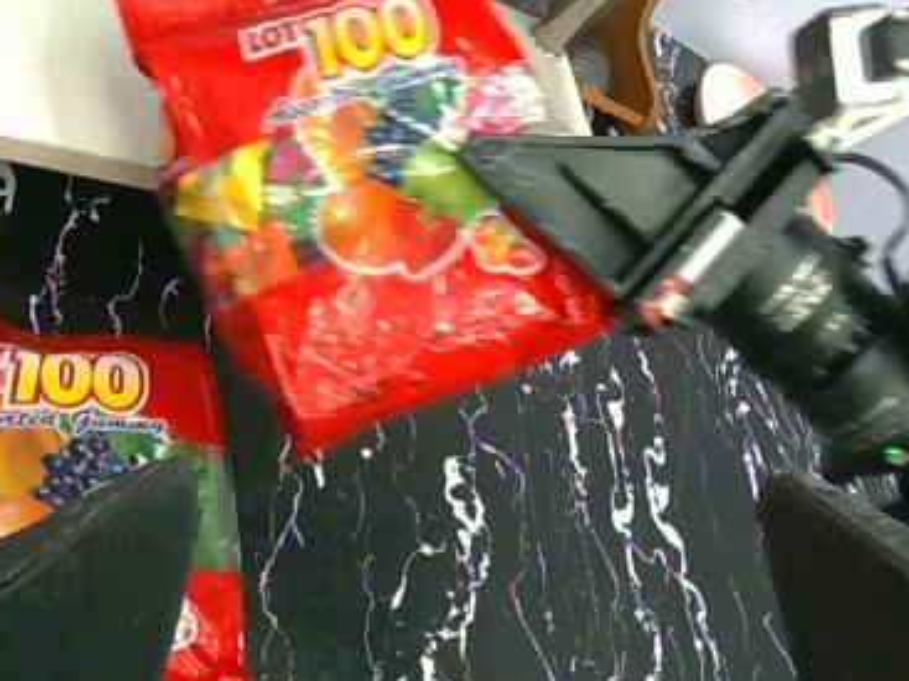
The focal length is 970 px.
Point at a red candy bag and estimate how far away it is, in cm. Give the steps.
Pixel: (328, 70)
Opposite edges: (176, 233), (531, 123)
Size in pixels = √((531 − 176)² + (233 − 123)²) = 372 px
True size ≈ 13.5 cm
Depth = focal length × true size / size in pixels = 970 × 13.5 / 372 = 35.2 cm
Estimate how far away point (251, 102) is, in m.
0.328
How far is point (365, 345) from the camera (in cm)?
33.0
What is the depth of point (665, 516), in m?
0.633
